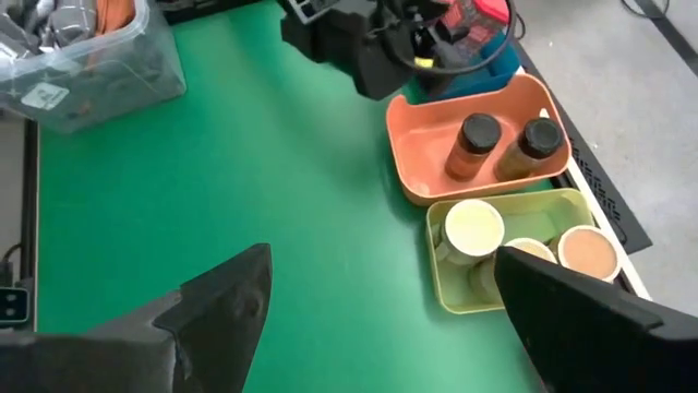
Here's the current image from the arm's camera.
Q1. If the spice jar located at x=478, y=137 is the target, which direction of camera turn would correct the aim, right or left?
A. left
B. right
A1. B

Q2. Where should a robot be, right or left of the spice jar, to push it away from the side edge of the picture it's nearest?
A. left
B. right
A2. B

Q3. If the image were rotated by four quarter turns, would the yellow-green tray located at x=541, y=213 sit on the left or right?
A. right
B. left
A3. A

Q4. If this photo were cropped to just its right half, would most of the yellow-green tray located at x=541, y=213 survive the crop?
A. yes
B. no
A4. A

